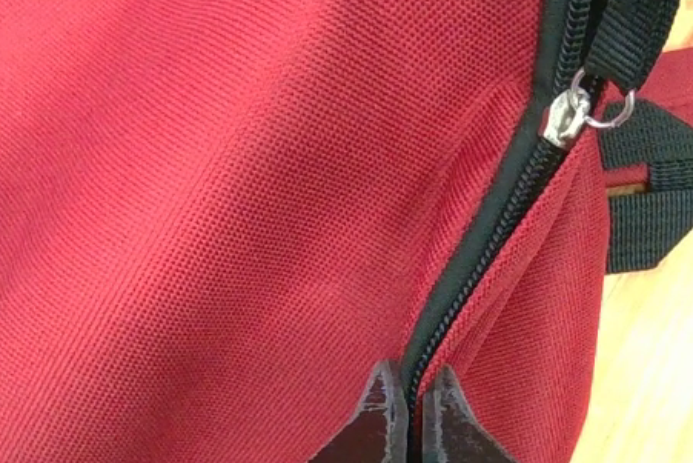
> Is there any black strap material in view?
Yes, on the right side
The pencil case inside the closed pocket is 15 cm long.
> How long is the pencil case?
The pencil case is 15 cm long.
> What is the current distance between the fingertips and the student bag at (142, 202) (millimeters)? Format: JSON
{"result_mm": 68}
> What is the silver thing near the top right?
A zipper pull
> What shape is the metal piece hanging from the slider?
It is a round ring.
